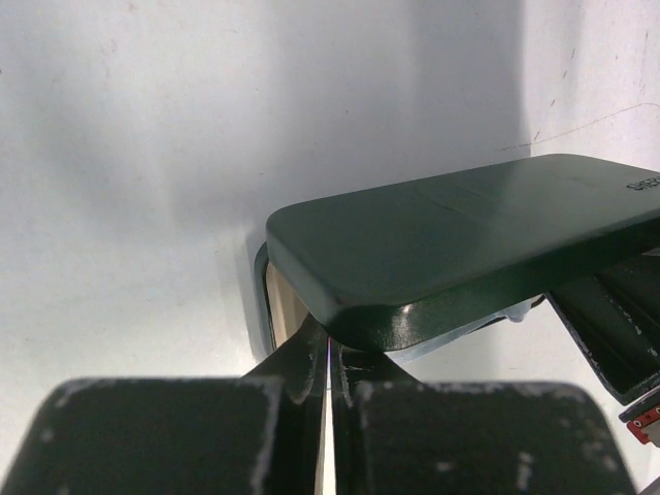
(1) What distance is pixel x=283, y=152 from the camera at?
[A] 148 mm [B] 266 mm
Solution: [A]
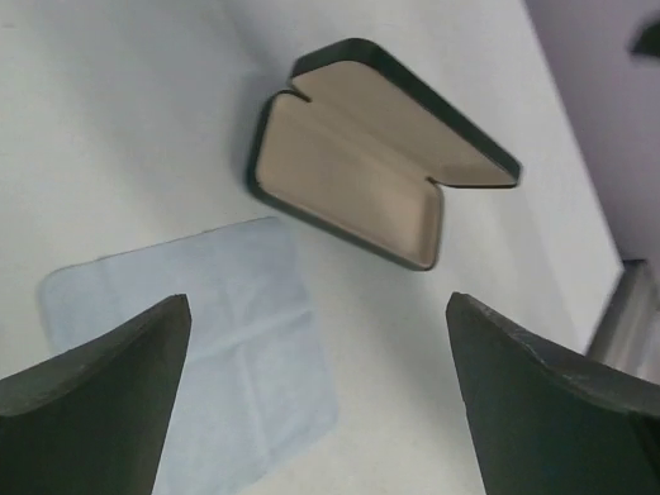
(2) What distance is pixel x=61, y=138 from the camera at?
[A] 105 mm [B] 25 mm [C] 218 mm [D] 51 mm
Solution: [C]
